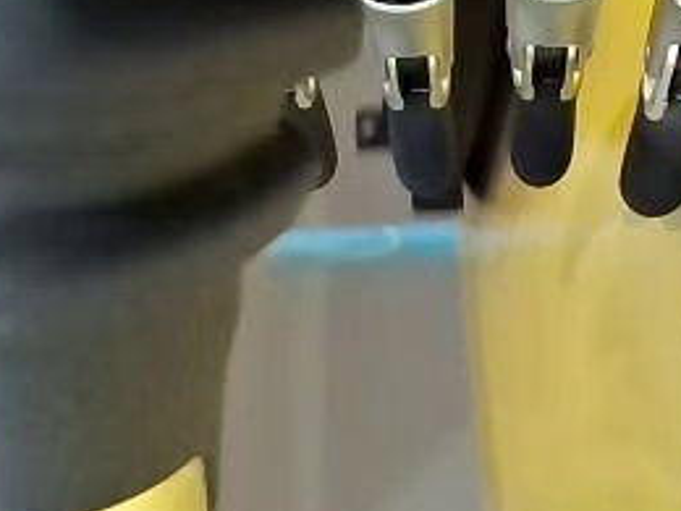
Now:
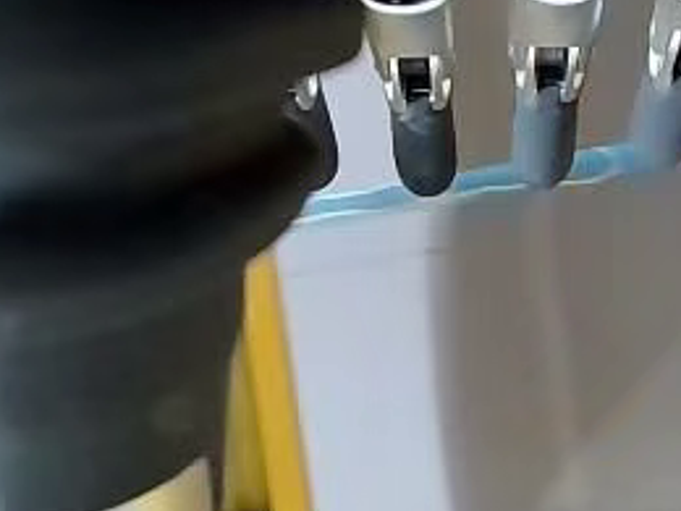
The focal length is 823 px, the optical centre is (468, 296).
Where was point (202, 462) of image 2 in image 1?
on the gripper
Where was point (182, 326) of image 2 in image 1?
on the gripper
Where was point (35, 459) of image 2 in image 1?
on the gripper
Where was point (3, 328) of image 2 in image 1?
on the gripper
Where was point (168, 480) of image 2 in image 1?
on the gripper
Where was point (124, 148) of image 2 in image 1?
on the gripper
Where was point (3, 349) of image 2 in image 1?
on the gripper
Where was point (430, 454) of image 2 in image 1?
out of view
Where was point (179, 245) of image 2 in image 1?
on the gripper
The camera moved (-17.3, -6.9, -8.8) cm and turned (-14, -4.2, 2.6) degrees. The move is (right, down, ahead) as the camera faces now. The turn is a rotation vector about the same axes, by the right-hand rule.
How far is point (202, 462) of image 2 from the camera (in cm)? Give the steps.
Match in image 1: it moves with the camera, so can't triangulate
Depth by eye ≈ 8.6 cm
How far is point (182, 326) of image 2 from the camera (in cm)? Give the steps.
Match in image 1: it moves with the camera, so can't triangulate
Depth by eye ≈ 7.2 cm
